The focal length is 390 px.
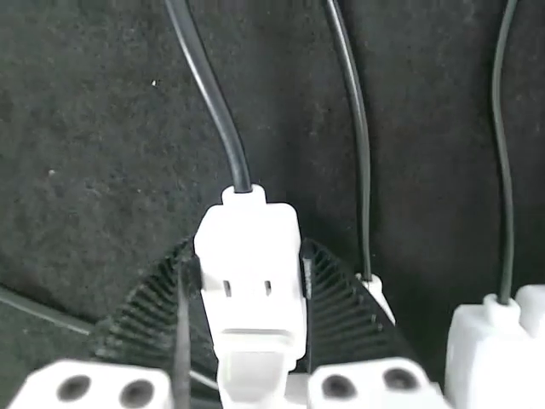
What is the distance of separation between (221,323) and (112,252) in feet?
0.177

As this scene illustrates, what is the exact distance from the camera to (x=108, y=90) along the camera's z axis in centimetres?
12.4

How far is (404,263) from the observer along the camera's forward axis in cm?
14.2

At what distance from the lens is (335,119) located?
12.5cm

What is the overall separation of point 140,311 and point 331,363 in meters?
0.046

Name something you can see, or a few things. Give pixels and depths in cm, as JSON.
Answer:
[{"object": "white plug", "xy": [247, 234], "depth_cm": 11.0}]

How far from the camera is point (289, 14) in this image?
116 millimetres

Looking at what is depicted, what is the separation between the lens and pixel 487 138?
0.422ft

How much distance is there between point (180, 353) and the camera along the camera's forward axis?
0.086 metres

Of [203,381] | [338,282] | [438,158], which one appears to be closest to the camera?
[338,282]

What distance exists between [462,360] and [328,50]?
0.380 feet

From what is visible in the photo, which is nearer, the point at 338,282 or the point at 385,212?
the point at 338,282

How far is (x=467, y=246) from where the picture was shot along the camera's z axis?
5.53 inches

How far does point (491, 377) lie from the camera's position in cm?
12.8

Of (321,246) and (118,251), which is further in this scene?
(118,251)

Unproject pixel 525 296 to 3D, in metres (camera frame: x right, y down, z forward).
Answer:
(0.092, 0.035, 0.138)

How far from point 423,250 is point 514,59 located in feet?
0.225

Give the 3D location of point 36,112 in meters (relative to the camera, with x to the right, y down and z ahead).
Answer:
(-0.076, -0.029, 0.128)
